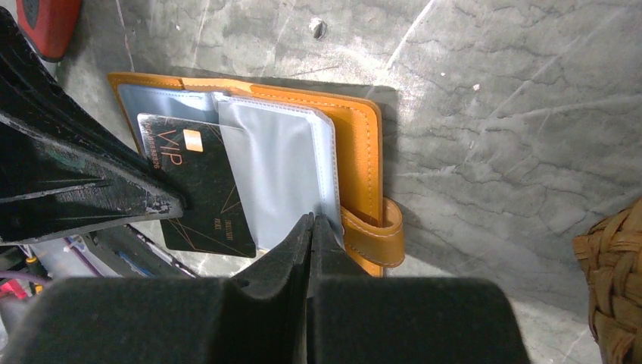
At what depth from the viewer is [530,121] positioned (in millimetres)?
92

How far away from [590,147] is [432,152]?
43 millimetres

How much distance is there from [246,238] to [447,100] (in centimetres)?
13.2

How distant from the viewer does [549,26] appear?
80 millimetres

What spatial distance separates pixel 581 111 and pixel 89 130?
19.7cm

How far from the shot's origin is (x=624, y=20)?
7.3 cm

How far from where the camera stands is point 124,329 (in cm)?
3.0

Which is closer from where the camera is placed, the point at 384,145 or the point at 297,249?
the point at 297,249

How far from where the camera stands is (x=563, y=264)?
107 mm

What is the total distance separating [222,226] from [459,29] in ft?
0.49

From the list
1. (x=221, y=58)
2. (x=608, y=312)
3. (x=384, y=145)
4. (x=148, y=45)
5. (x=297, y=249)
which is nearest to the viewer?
(x=608, y=312)

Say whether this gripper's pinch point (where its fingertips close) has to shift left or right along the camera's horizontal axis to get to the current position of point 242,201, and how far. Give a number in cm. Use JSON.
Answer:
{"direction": "left", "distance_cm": 3.8}

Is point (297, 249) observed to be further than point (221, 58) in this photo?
No

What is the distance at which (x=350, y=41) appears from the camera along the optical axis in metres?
0.11

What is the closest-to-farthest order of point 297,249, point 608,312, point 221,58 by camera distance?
point 608,312 < point 297,249 < point 221,58

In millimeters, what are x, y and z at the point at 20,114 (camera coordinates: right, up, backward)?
(-129, 27, -136)

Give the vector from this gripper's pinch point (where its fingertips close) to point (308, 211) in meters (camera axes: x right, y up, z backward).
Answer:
(-0.003, 0.004, -0.001)

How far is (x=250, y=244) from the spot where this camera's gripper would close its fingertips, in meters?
0.06

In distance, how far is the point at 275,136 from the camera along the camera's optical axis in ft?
0.45

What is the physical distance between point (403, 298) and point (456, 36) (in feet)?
0.28

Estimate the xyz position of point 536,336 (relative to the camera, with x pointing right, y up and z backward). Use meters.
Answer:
(0.082, -0.061, -0.127)

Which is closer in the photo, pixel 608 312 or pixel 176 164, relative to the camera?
pixel 608 312

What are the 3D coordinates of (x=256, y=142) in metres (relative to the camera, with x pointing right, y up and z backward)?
(-0.031, 0.017, -0.145)

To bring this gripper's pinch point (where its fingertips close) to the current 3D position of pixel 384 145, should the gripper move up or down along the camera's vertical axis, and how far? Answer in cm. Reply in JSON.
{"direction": "up", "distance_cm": 3.1}

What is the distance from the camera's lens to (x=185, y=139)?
0.16 m

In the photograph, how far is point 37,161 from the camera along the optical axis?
0.495 ft
